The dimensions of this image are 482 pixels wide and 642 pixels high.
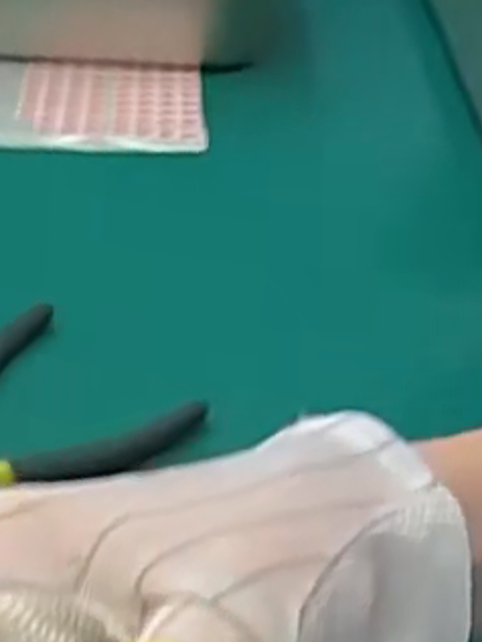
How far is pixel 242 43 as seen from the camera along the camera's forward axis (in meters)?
0.672

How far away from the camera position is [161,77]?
26.33 inches

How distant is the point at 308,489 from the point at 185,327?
2.138ft

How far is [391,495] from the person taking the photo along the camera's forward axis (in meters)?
0.216

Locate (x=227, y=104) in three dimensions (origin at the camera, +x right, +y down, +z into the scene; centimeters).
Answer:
(-0.8, -13.2, 70.5)

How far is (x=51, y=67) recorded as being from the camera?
2.212 ft

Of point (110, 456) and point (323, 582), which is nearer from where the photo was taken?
point (323, 582)

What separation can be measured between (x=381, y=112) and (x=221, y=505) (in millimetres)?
548

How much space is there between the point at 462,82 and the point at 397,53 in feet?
0.153

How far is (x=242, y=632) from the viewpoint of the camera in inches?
6.71

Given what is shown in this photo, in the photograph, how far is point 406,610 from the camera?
22.0 cm

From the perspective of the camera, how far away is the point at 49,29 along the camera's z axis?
0.663 m

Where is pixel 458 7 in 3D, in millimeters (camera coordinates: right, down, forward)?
(135, -195, 724)

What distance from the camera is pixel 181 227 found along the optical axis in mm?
787

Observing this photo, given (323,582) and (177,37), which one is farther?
(177,37)

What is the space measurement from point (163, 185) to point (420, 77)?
0.179m

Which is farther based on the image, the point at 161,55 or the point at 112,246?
the point at 112,246

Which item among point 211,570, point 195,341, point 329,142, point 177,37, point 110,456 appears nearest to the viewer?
point 211,570

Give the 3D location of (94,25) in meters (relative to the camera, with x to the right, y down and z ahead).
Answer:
(-0.085, -0.170, 0.660)

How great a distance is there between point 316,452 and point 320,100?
51.6 centimetres

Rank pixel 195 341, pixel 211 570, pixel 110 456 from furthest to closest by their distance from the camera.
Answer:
1. pixel 195 341
2. pixel 110 456
3. pixel 211 570

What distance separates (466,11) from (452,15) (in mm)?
14

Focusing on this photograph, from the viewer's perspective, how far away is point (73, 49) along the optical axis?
673mm
